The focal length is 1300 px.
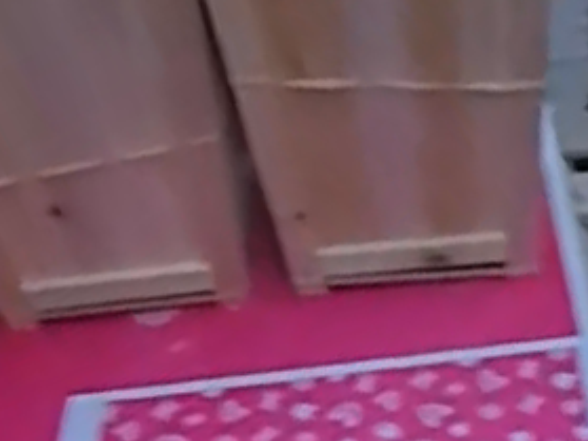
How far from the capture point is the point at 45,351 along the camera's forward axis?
110.2 centimetres

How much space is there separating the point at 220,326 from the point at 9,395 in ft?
0.577

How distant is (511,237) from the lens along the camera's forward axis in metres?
1.051

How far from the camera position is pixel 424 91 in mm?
956

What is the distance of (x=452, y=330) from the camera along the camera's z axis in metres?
1.036

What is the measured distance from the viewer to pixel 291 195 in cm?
102.5

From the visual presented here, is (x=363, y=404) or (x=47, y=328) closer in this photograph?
(x=363, y=404)

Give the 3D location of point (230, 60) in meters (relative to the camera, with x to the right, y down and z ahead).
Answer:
(-0.044, -0.112, 0.918)

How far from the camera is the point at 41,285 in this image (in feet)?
3.649

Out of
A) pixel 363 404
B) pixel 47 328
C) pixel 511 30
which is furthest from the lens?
pixel 47 328

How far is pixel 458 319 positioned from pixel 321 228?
0.432 ft

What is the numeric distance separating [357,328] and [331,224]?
87 mm

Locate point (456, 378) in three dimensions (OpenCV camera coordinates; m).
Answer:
(0.125, 0.122, 1.007)

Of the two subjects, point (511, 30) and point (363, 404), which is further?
point (363, 404)

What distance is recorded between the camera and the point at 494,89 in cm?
93.9

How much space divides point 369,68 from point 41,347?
0.371m

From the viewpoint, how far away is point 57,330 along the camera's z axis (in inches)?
43.78

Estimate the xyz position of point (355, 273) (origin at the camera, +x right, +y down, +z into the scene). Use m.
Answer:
(0.050, 0.043, 1.071)

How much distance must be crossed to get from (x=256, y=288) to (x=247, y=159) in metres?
0.122

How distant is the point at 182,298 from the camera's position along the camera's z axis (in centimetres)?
109.9

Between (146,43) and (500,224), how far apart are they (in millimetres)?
316

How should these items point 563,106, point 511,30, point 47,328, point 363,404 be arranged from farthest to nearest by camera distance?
point 563,106 → point 47,328 → point 363,404 → point 511,30
